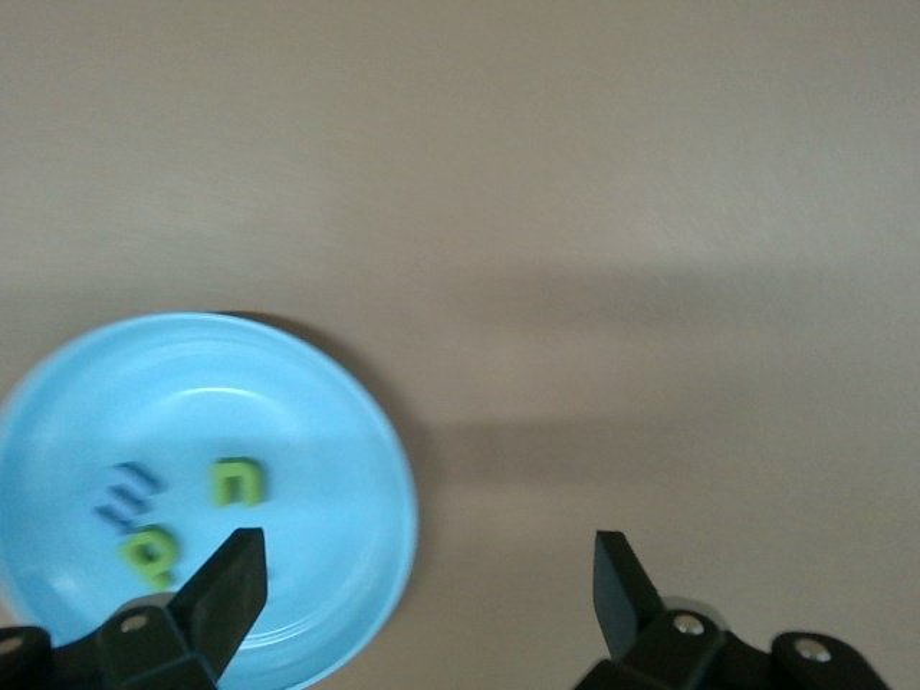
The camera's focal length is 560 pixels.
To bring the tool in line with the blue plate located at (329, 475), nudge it left.
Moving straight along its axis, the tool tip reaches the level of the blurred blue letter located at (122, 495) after 108 mm.
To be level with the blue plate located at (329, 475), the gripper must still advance 118 mm.
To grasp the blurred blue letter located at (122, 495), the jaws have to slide left.
